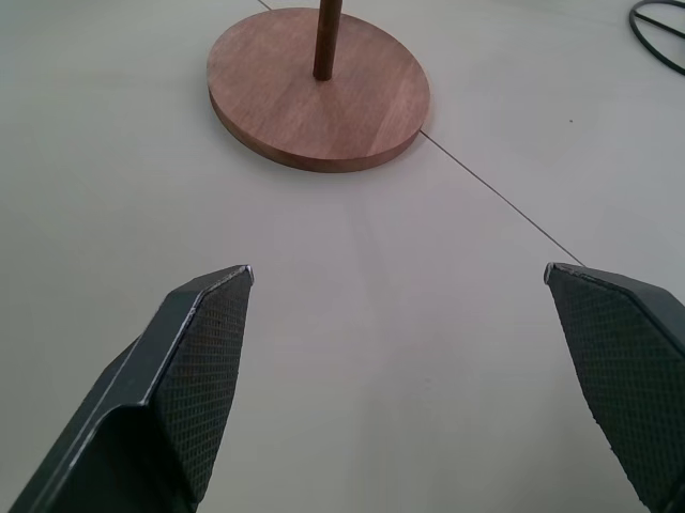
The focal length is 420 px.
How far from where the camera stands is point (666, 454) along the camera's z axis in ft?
0.208

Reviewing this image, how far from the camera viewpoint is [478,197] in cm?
25.7

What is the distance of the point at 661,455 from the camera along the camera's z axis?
0.064 metres

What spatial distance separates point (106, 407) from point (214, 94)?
0.233 m

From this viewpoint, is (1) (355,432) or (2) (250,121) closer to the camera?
(1) (355,432)

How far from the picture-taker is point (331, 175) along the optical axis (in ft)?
0.804

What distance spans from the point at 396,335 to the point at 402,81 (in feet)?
0.596

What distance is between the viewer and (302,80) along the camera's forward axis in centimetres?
27.0

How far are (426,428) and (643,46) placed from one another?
17.42 inches

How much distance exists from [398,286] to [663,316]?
146 mm

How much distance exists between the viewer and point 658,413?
6.5 centimetres

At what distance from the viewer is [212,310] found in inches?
2.99

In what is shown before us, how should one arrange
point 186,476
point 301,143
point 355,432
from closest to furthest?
point 186,476, point 355,432, point 301,143

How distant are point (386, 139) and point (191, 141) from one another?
11.4 centimetres

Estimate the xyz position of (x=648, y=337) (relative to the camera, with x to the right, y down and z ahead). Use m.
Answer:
(0.050, 0.013, 0.067)

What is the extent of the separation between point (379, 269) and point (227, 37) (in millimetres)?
190

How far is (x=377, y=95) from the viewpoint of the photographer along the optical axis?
0.901ft

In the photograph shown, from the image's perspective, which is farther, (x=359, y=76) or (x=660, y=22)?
(x=660, y=22)

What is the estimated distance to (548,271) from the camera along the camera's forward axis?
0.102 meters

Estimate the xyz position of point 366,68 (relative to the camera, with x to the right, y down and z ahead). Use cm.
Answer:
(2.0, -12.7, 28.6)

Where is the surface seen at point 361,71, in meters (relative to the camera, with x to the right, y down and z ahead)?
(0.016, -0.125, 0.283)

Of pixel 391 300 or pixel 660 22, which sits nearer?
pixel 391 300

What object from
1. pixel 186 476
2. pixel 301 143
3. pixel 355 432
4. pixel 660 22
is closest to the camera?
pixel 186 476
